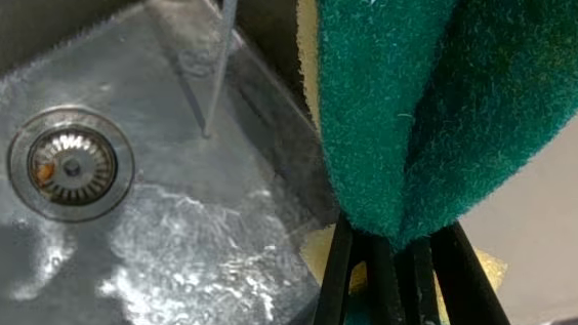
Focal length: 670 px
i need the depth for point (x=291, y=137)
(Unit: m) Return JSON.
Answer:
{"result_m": 0.736}
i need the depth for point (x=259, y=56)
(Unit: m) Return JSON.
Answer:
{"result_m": 0.748}
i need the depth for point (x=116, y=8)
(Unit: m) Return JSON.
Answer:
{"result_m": 0.720}
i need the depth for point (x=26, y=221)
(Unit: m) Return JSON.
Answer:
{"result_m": 0.637}
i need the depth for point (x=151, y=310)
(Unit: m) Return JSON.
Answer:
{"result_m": 0.637}
